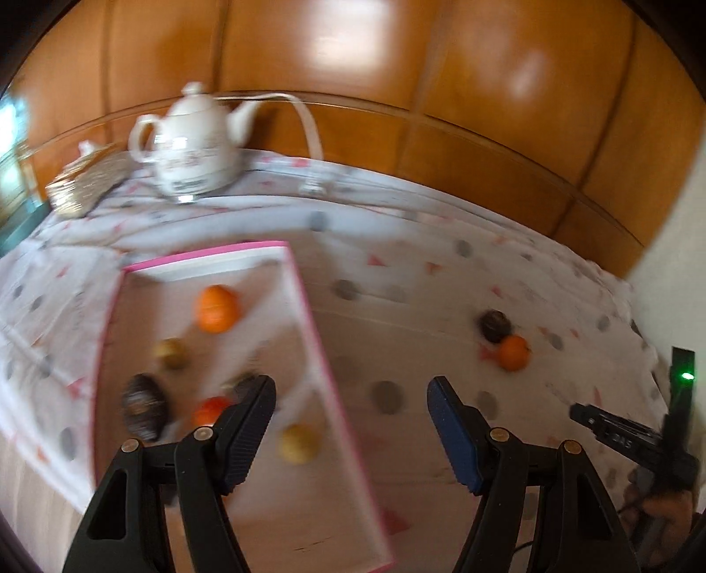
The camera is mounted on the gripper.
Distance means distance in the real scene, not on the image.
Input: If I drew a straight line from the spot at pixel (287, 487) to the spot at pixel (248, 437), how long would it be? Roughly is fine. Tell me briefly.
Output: Around 105mm, point to point.
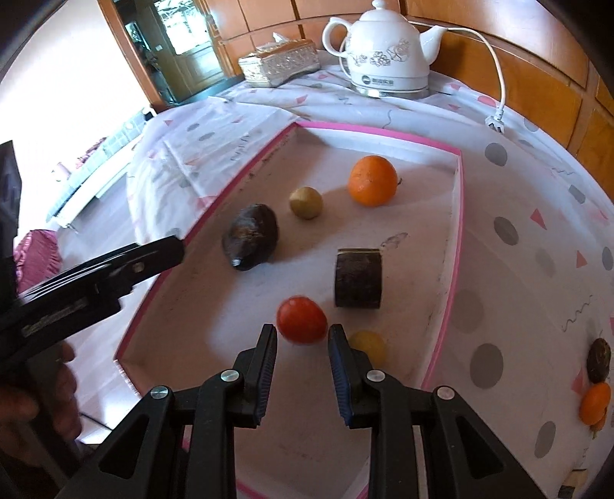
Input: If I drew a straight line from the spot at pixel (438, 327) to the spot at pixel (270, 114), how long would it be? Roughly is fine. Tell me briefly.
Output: Around 367mm, point to point.
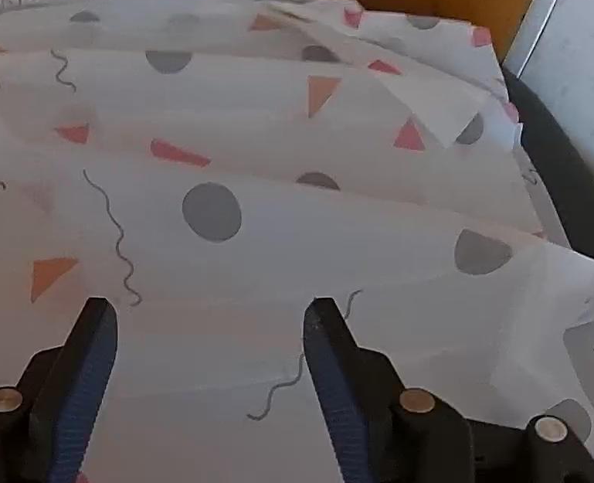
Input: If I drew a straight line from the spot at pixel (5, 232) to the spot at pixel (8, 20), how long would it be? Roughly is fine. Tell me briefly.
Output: Around 207mm, point to point.
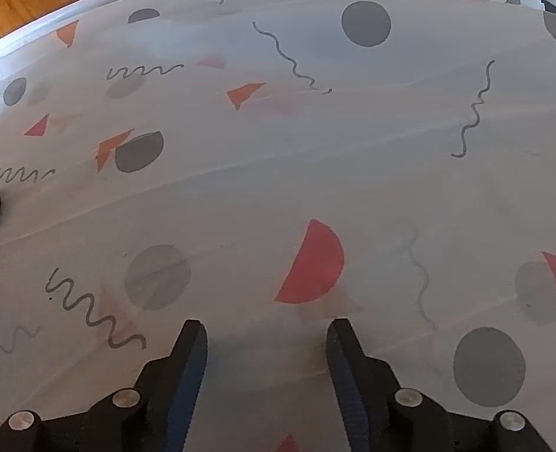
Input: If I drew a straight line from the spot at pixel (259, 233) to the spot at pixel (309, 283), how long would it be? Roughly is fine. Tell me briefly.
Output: Around 31mm, point to point.
